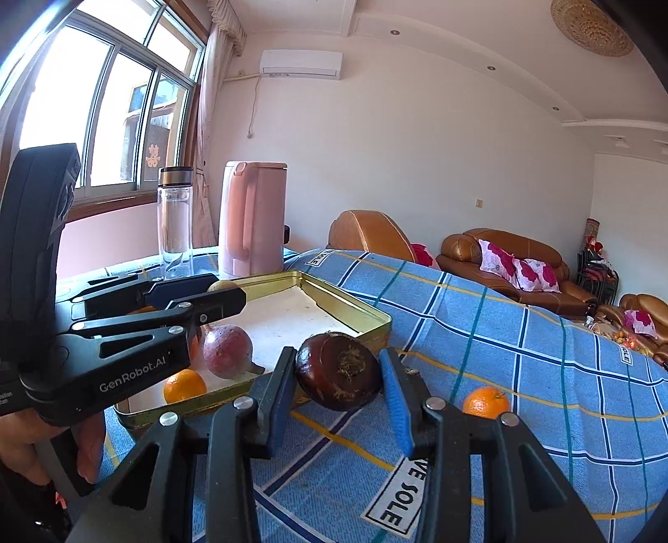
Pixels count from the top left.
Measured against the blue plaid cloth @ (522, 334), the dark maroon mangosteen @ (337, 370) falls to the left in the image.
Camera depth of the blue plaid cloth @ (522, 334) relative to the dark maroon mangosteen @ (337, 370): farther.
